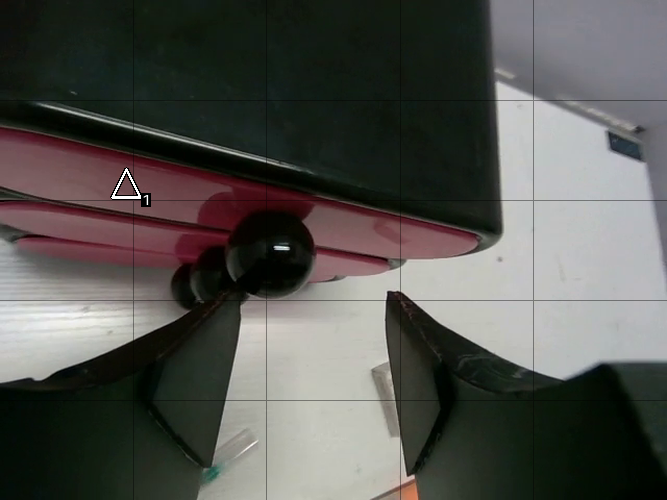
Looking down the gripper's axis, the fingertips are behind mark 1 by 0.006 m.
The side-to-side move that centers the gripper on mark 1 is 0.051 m left.
